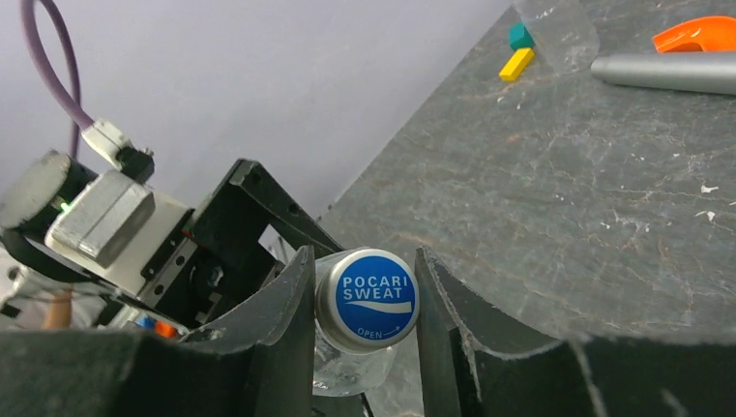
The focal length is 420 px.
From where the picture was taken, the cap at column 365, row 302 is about 0.120 m away.
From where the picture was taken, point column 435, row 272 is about 0.113 m away.
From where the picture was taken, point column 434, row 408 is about 0.094 m away.
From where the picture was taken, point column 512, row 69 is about 0.590 m away.
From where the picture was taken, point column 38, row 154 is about 0.664 m away.
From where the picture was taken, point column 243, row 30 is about 0.687 m away.
